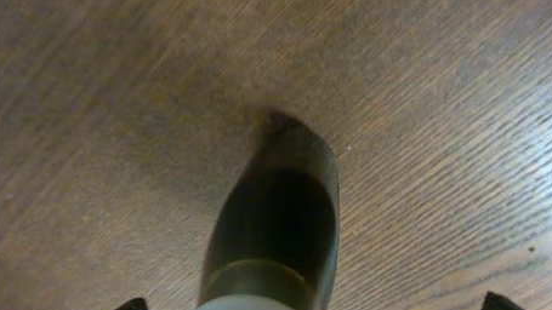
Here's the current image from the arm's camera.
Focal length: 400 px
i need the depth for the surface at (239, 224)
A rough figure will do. 4 inches, roughly.
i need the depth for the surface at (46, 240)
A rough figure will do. 7 inches, roughly.
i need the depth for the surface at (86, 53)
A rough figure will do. 6 inches, roughly.
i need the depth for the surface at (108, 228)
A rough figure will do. 7 inches, roughly.
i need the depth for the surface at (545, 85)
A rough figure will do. 5 inches, roughly.
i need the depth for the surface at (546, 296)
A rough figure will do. 7 inches, roughly.
